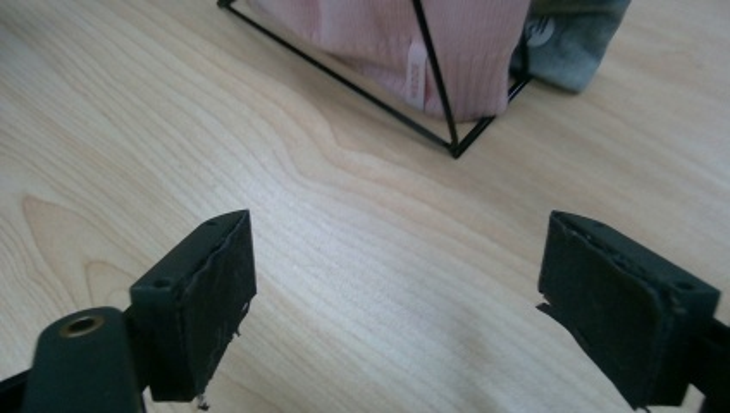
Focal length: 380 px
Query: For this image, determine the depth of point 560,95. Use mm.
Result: The depth is 198 mm.
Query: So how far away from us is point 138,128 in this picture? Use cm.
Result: 20.1 cm from the camera.
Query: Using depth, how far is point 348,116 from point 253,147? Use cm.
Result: approx 5.2 cm
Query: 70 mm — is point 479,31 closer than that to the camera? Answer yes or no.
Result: no
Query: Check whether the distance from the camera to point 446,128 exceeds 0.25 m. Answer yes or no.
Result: no
